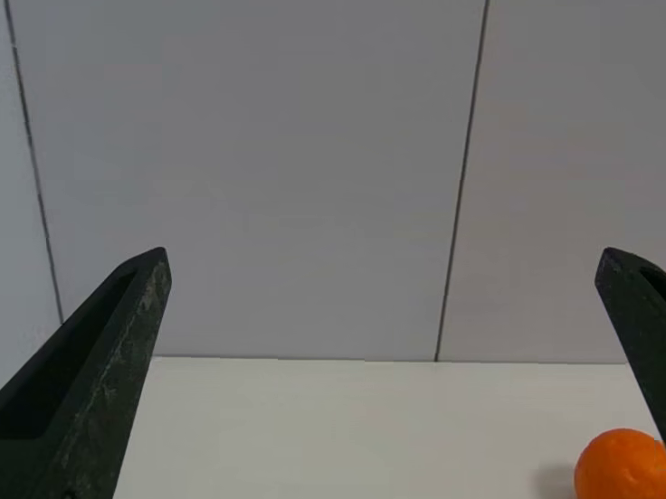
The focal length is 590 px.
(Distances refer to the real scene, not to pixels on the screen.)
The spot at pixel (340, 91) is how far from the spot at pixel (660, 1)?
0.283 m
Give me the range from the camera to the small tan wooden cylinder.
not found
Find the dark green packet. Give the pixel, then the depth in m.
no dark green packet in this image
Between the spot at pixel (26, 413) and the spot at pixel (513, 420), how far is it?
0.537 m
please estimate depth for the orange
0.404 m
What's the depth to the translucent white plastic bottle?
no translucent white plastic bottle in view
